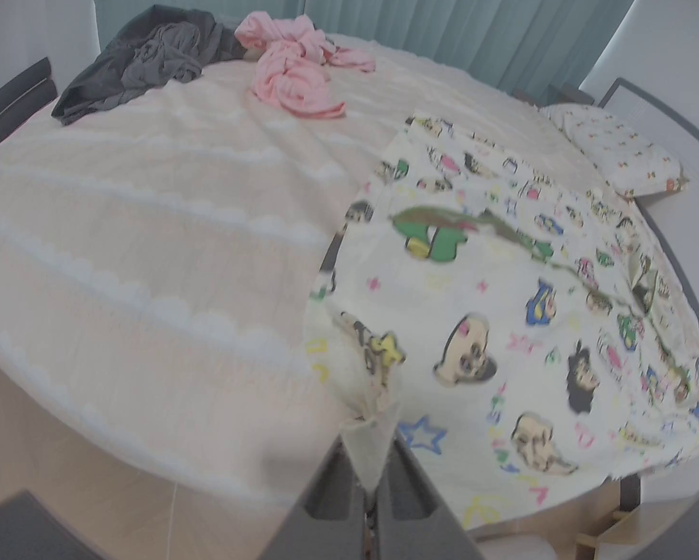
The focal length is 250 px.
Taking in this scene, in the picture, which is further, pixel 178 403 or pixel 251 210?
pixel 251 210

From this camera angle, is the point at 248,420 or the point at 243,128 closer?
the point at 248,420

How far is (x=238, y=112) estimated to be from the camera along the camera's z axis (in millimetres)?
253

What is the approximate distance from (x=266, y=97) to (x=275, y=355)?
330mm

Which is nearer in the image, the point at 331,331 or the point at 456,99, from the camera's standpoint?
the point at 331,331

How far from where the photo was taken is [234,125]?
23.8cm

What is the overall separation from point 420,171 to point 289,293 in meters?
0.183

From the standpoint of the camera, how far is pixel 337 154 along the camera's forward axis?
0.232m

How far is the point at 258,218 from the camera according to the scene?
17.0cm

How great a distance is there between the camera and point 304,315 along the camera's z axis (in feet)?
0.446

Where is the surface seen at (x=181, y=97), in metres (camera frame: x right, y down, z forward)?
(-0.243, -0.261, 0.271)

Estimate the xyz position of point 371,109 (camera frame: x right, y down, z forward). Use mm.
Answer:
(28, -242, 313)

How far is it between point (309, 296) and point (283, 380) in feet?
0.161

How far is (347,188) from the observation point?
200 mm

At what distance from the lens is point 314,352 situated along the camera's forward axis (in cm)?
12.3

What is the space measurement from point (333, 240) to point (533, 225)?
0.778 feet

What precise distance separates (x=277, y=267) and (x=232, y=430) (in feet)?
0.308

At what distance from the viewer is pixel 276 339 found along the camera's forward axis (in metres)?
0.127

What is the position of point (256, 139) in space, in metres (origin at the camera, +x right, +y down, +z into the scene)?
(-0.095, -0.141, 0.224)

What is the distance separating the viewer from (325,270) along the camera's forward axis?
14.9cm

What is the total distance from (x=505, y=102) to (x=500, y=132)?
0.556 metres

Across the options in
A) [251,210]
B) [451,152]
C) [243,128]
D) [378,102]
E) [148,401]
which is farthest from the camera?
[378,102]

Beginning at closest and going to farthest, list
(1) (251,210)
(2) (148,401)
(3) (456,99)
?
(2) (148,401) → (1) (251,210) → (3) (456,99)
